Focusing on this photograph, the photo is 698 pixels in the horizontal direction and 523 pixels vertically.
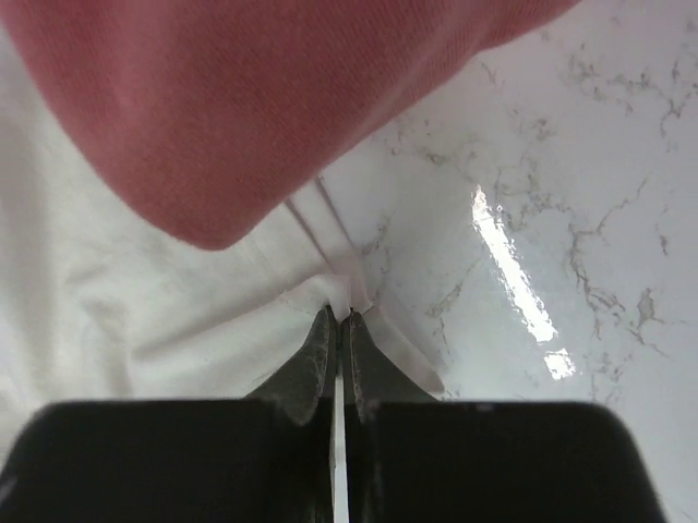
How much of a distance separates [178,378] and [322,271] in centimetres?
7.8

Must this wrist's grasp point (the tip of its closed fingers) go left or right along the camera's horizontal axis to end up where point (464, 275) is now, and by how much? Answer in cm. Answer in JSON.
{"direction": "right", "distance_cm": 4.3}

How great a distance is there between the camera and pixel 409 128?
5.54 inches

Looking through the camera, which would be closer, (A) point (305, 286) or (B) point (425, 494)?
(B) point (425, 494)

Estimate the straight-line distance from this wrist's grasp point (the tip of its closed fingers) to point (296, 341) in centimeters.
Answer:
2.4

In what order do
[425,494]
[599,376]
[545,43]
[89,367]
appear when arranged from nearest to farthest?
[425,494]
[545,43]
[599,376]
[89,367]

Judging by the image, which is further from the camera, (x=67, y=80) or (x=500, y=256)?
(x=500, y=256)

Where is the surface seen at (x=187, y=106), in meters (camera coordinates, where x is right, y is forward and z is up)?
(-0.023, 0.061, 0.022)

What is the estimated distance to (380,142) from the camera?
0.143 metres

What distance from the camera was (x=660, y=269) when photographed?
13.8 cm

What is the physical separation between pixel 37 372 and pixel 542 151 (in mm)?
225

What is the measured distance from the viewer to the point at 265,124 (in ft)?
0.214

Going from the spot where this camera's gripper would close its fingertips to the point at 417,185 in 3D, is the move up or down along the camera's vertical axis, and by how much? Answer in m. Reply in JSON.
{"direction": "up", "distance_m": 0.047}

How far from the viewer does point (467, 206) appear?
144mm

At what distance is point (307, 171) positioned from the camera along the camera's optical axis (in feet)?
0.253

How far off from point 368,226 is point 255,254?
0.142 ft

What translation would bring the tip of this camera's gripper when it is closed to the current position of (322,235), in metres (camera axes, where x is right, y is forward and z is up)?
(-0.007, 0.005, 0.030)

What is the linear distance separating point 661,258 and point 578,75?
2.55 inches

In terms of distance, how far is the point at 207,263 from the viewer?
0.163m

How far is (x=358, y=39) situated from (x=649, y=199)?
0.122 m

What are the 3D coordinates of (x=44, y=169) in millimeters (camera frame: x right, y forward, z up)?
(-120, 167, 37)

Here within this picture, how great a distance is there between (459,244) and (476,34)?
3.35 inches

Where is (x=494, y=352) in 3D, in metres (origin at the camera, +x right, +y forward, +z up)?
(0.054, 0.155, -0.033)

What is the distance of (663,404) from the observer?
148 millimetres

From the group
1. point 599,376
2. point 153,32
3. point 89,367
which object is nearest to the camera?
point 153,32

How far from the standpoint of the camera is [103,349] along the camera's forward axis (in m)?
0.179
